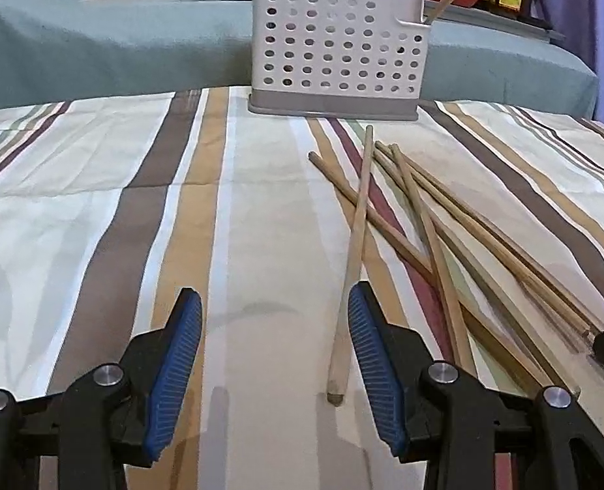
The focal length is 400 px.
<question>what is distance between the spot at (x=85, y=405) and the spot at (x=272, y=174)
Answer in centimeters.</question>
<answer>~22.7 cm</answer>
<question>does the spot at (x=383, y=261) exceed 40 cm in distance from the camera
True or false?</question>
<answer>false</answer>
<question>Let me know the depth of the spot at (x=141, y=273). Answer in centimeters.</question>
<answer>~18.4 cm</answer>
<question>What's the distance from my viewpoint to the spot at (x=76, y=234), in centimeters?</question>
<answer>~19.9 cm</answer>
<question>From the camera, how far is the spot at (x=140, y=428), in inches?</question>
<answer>~2.6 in</answer>
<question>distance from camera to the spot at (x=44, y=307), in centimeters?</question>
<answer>~15.7 cm</answer>
